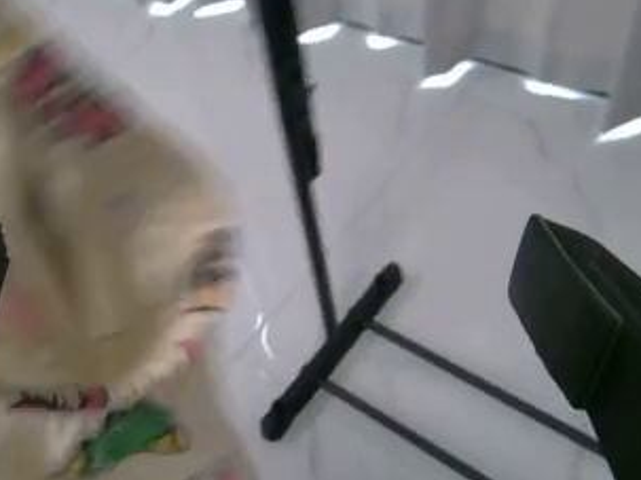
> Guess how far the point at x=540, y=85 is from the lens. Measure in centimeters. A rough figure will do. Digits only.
152
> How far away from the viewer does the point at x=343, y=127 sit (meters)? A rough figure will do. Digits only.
1.56
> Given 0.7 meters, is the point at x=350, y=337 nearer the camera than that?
no
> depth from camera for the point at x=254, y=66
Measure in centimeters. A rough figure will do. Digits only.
172
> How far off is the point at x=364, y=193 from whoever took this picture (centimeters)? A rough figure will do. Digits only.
145
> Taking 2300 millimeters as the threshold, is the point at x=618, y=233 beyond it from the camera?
no
